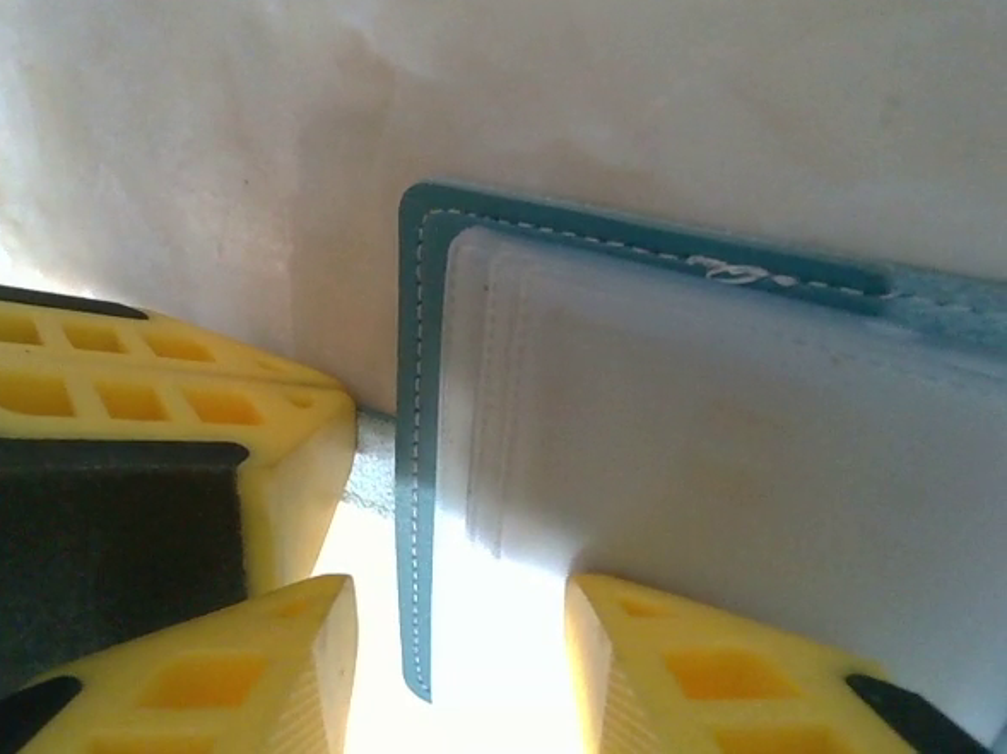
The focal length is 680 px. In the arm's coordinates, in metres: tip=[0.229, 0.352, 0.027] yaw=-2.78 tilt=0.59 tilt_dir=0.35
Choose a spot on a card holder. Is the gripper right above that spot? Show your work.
Card holder: at (414, 447)
Spot straight below the gripper: (499, 564)
Offset right in the image ≈ -0.018 m
Offset up in the image ≈ 0.012 m
Image right, in the arm's axes = (cos(yaw), sin(yaw)) = (cos(-2.78), sin(-2.78)) = (-0.935, -0.354)
Image up, in the arm's axes = (-sin(yaw), cos(yaw)) = (0.354, -0.935)
Move = offset right × image right + offset up × image up = -0.018 × (-0.935, -0.354) + 0.012 × (0.354, -0.935) = (0.021, -0.005) m
Target = tip + move = (0.229, 0.352) + (0.021, -0.005) = (0.250, 0.347) m
Distance to move = √(0.021² + (-0.005)²) = 0.022 m
Lined up (within 0.02 m)? 0.022 ≥ 0.02, so no
